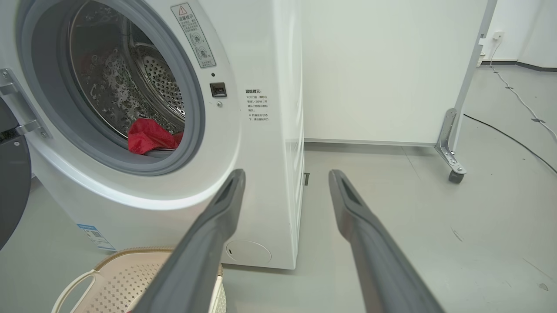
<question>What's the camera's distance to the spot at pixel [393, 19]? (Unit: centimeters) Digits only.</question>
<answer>65.3</answer>
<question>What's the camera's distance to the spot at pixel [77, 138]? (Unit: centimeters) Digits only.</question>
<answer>39.0</answer>
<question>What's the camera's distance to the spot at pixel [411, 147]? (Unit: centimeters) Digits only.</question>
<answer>97.9</answer>
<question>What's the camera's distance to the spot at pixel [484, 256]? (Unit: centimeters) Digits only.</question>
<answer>52.7</answer>
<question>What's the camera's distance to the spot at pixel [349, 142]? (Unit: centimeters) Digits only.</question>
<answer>93.7</answer>
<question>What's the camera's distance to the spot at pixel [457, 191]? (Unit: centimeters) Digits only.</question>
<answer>72.7</answer>
